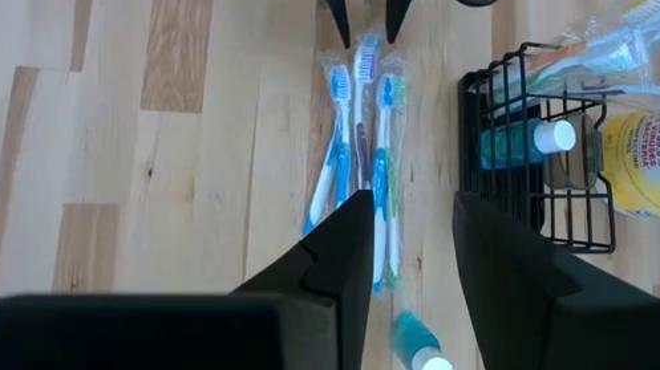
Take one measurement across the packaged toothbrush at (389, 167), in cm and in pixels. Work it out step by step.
Physical size ≈ 21.1 cm
Opposite edges: (384, 292), (394, 54)
Size in pixels = sqrt((394 - 384)^2 + (292 - 54)^2) = 238 px
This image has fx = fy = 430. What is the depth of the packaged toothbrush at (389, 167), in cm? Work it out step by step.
Distance = focal length * physical size / size in pixels = 430 * 21.1 / 238 = 38.1 cm
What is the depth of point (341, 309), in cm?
6.1
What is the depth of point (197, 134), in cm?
34.5
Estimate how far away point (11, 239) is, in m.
0.30
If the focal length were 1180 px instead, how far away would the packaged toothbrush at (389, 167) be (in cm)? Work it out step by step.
Distance = focal length * physical size / size in pixels = 1180 * 21.1 / 238 = 104.6 cm
